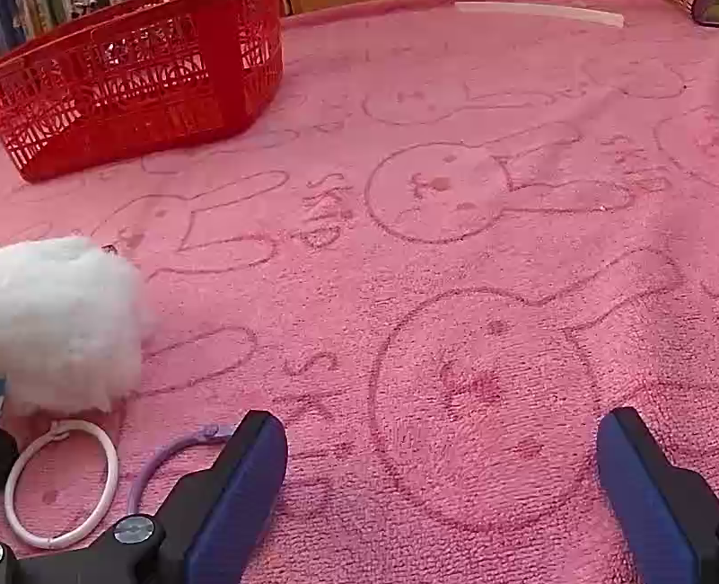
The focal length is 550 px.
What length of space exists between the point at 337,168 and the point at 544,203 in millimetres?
96

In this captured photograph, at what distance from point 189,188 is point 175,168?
32 mm

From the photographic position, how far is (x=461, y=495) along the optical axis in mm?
117

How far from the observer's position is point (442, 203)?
0.207 m

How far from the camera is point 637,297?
148 mm

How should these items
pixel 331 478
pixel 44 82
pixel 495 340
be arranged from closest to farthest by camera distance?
pixel 331 478, pixel 495 340, pixel 44 82

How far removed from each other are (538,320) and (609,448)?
0.178ft

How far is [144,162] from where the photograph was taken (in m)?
0.301

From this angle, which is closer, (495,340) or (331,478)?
(331,478)

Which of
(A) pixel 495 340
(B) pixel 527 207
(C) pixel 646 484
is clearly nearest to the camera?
(C) pixel 646 484

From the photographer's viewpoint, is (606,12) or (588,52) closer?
(588,52)

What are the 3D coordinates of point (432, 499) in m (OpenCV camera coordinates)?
(0.015, 0.047, 0.118)

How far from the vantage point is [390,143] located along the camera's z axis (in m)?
0.253

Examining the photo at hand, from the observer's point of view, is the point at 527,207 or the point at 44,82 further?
the point at 44,82

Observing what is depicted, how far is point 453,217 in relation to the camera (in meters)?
0.198

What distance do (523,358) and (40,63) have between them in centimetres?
29.2

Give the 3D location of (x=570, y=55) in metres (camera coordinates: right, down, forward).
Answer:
(0.132, -0.153, 0.314)

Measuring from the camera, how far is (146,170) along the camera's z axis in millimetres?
290

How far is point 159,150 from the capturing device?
306 mm

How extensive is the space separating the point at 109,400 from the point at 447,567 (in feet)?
0.352

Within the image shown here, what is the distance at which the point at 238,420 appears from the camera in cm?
14.7

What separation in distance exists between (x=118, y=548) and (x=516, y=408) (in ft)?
0.320

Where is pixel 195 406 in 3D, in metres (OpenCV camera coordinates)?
(-0.048, 0.033, 0.154)
